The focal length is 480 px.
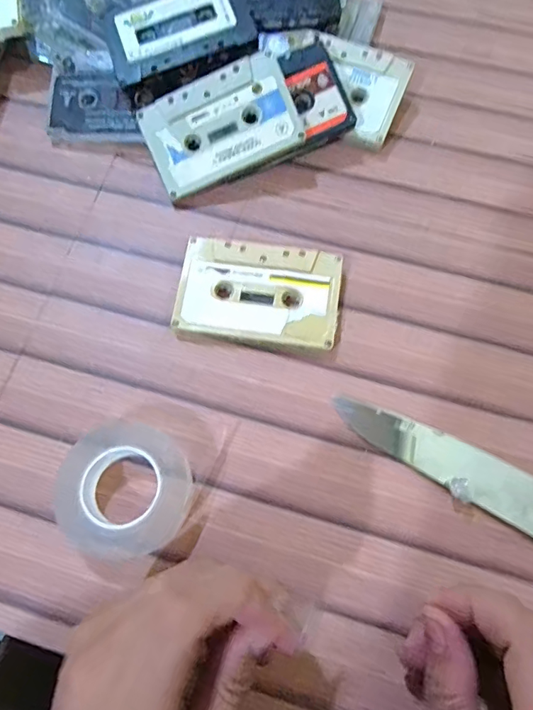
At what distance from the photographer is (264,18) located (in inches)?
13.34

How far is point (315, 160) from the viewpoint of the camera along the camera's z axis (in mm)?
340

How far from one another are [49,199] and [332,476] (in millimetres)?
269

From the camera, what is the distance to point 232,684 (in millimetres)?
177

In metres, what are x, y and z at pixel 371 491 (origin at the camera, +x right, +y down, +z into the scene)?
(0.059, 0.076, 0.266)

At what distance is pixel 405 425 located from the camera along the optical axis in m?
0.28

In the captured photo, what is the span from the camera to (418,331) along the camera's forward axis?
29.8 centimetres

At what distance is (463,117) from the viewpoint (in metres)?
0.35

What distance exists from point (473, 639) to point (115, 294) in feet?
0.87

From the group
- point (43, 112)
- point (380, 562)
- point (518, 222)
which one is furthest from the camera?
point (43, 112)

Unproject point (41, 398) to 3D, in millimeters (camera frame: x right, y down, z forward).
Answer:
(-135, 26, 286)

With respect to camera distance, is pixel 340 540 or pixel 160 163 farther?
pixel 160 163

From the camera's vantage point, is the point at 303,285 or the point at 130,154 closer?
the point at 303,285

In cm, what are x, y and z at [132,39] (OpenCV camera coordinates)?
(-9.3, -21.9, 33.1)

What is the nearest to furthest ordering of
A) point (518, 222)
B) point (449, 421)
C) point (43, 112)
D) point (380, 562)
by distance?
point (380, 562), point (449, 421), point (518, 222), point (43, 112)

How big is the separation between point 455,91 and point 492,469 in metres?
0.28

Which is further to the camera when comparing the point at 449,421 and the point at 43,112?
the point at 43,112

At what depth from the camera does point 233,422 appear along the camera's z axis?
0.916 feet

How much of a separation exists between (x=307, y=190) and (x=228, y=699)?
29.1 centimetres

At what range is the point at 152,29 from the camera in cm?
33.4

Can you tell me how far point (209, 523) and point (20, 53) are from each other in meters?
0.38

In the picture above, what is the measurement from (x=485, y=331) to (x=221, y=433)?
0.17 metres

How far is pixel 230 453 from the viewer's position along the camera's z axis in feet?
0.90
